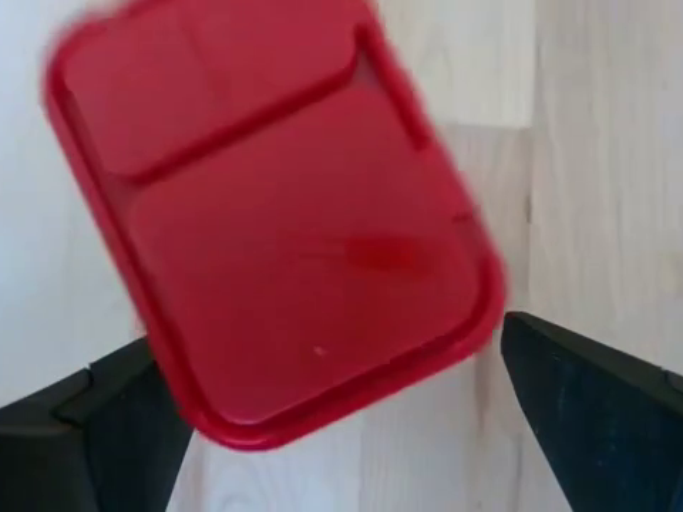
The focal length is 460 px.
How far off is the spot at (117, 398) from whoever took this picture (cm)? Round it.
6

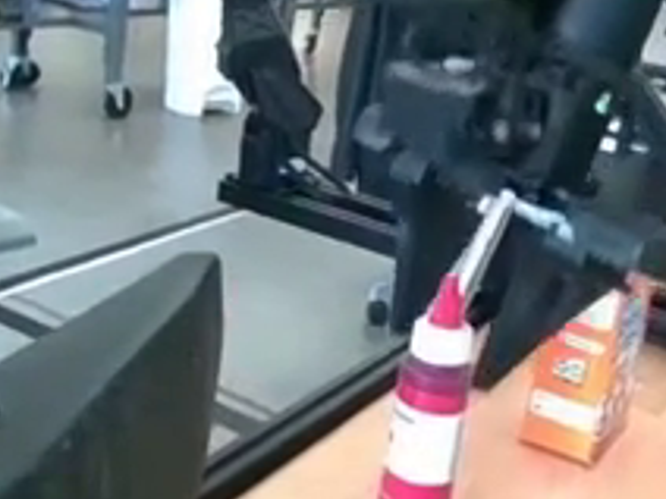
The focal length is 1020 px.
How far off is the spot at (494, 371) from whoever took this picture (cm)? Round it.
46

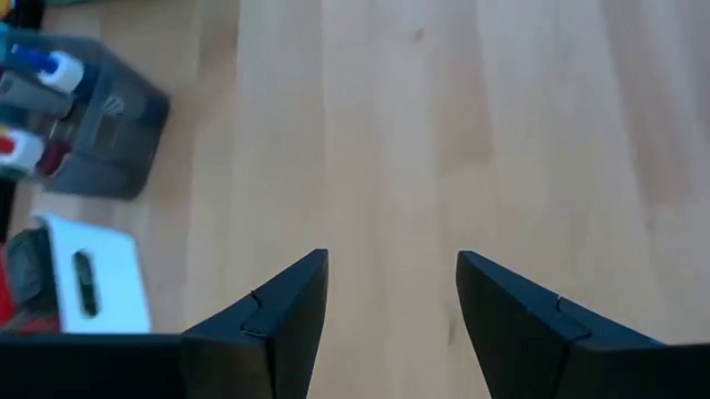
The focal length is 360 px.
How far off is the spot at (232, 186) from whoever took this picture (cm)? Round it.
34

